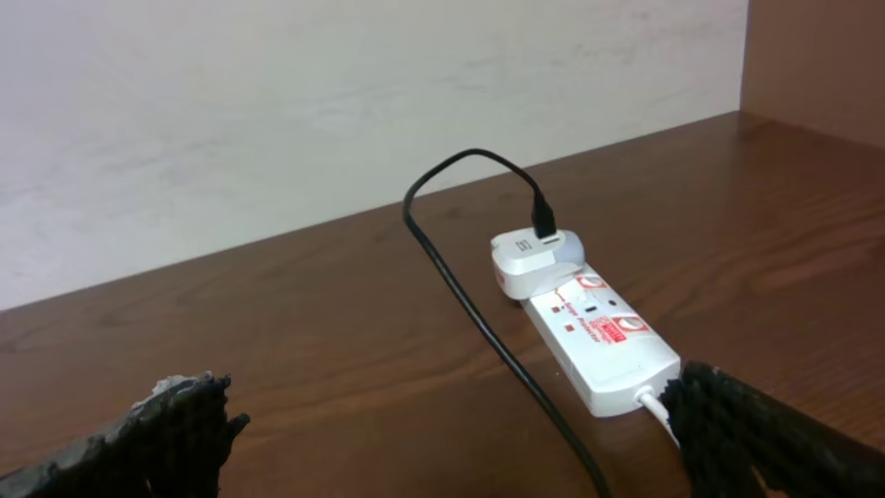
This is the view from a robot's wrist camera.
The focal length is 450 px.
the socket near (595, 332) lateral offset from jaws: Right by 10.4cm.
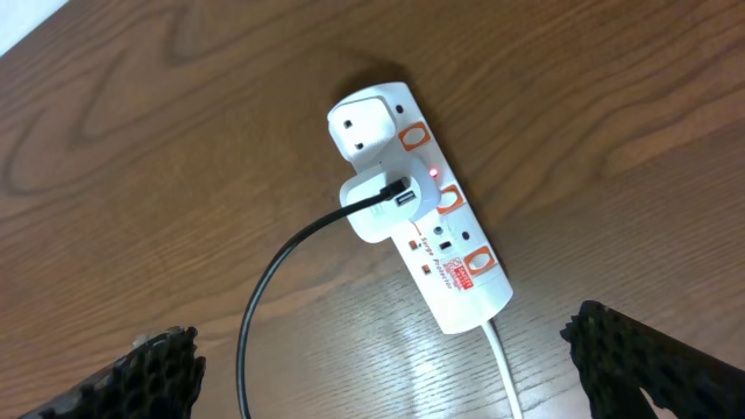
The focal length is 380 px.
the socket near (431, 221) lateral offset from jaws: Right by 4.7cm.
